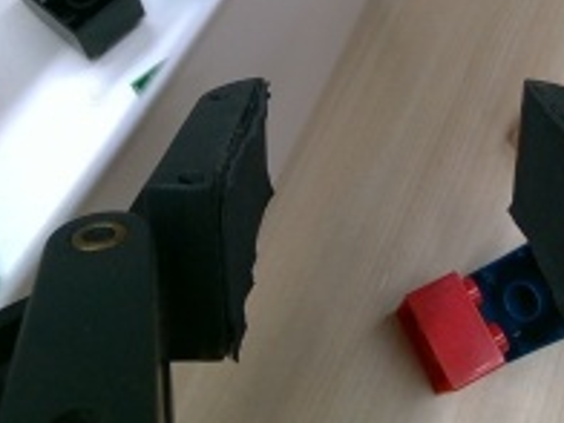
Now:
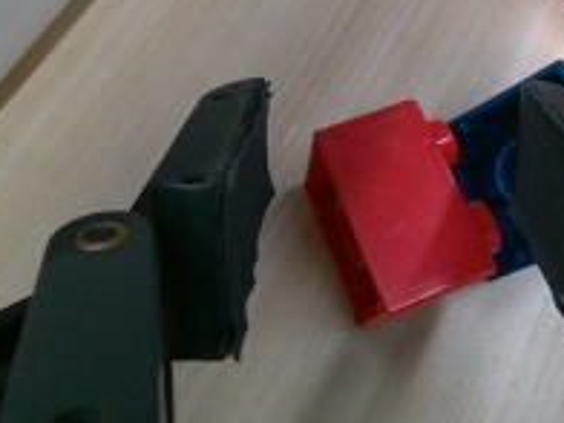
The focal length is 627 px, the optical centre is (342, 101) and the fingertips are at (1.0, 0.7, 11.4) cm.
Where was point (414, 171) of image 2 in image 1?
[458, 313]
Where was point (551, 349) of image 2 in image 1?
[547, 399]
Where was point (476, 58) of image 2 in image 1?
[488, 221]
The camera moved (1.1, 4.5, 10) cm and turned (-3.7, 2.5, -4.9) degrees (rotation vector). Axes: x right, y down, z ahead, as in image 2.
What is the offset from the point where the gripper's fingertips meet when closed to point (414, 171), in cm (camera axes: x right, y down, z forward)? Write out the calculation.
Match in image 1: (458, 313)
Lens distortion: small
Corrected for the turn = (458, 313) rotated by (3.7, -2.5, 4.9) degrees = (412, 275)
Parallax in y = 275 - 171 = 104 px
Pixels from centre = 275 - 101 = 174 px
Depth = (focal length · move down - pixels from centre · move ahead) / parallax = (627 · 4.5 - 174 · 10) / 104 = (2821.5 - 1740) / 104 = 1081.5 / 104 = 10.4 cm
Right of the camera = (x - centre x) · depth / focal length = (414 - 342) · 10.4 / 627 = 1.2 cm
Down from the camera = (y - centre y) · depth / focal length = (171 - 101) · 10.4 / 627 = 1.2 cm
Offset = (right, down, depth) - fingertips = (1.2, 1.2, 10.4) - (1.0, 0.7, 11.4) = (0.2, 0.5, -1.0) cm
Between the fingers? yes
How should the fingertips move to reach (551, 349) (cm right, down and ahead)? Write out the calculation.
Match in image 1: (547, 399)
Lens distortion: small
Corrected for the turn = (547, 399) rotated by (3.7, -2.5, 4.9) degrees = (489, 362)
Parallax in x = 489 - 551 = -62 px
Pixels from centre = 489 - 342 = 147 px
Depth = (focal length · move right - pixels from centre · move ahead) / parallax = (627 · 1.1 - 147 · 10) / (-62) = (689.7 - 1470) / (-62) = -780.3 / (-62) = 12.6 cm
Right of the camera = (x - centre x) · depth / focal length = (551 - 342) · 12.6 / 627 = 4.2 cm
Down from the camera = (y - centre y) · depth / focal length = (349 - 101) · 12.6 / 627 = 5.0 cm
Offset = (right, down, depth) - fingertips = (4.2, 5.0, 12.6) - (1.0, 0.7, 11.4) = (3.2, 4.3, 1.2) cm
Between the fingers? no
